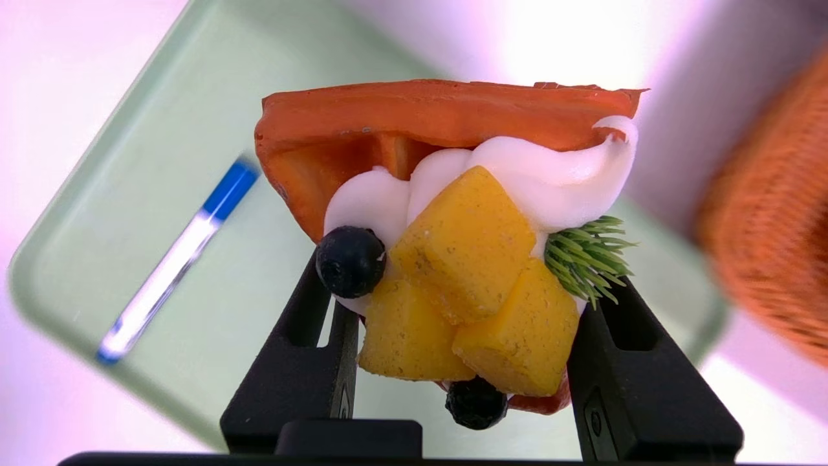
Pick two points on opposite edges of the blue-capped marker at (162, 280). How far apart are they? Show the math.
Actual size ~ 14.9 cm
Opposite edges: (102, 362), (251, 162)
Size in pixels = sqrt((251 - 102)**2 + (362 - 162)**2) = 249 px
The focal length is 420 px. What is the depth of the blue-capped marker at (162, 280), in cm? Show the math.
Distance = focal length * actual size / size in pixels = 420 * 14.9 / 249 = 25.1 cm
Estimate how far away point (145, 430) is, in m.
0.265
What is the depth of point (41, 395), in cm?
26.5
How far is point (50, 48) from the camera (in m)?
0.264
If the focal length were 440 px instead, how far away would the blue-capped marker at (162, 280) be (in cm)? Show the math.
Distance = focal length * actual size / size in pixels = 440 * 14.9 / 249 = 26.3 cm
